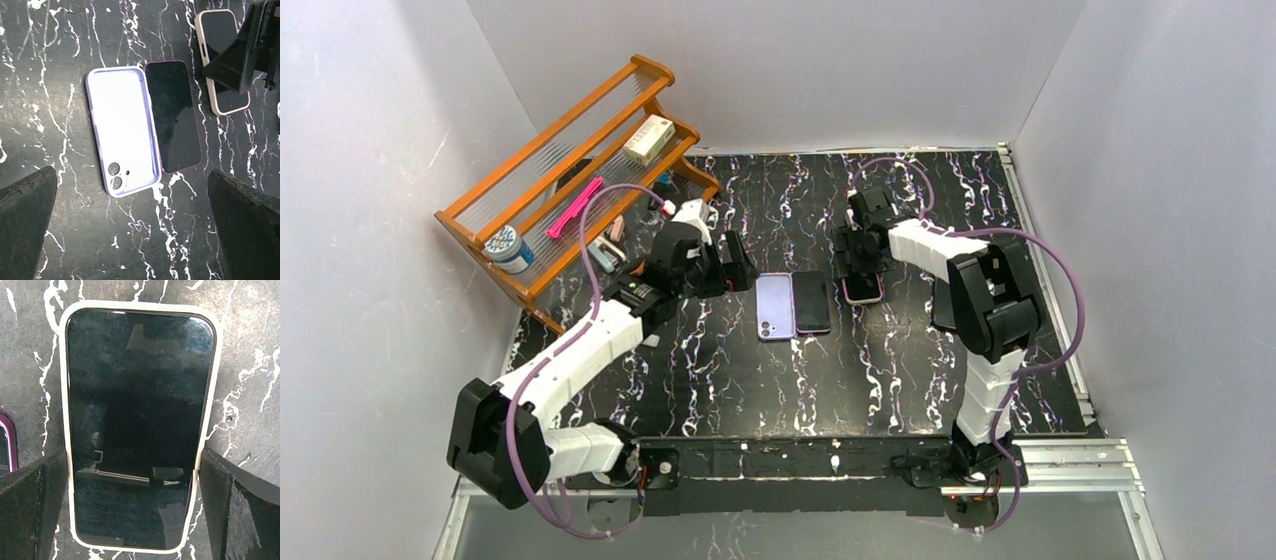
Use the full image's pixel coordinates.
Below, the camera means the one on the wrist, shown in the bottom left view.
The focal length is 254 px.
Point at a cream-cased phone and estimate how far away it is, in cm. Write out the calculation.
Position in the image: (142, 425)
Edge pixels: (63, 422), (206, 432)
Size in pixels = √((206 - 63)² + (432 - 422)²) = 143 px
Actual size ≈ 7.6 cm
Distance = focal length · actual size / size in pixels = 254 · 7.6 / 143 = 13.5 cm
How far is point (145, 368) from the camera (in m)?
0.123
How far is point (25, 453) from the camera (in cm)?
15.5
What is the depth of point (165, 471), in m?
0.144
